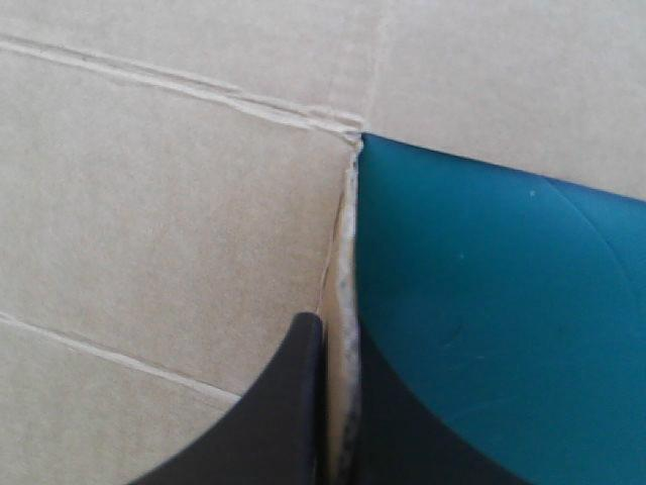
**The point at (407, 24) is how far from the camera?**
12 cm.

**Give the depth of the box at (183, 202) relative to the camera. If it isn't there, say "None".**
15 cm.

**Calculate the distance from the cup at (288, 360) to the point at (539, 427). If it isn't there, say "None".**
None

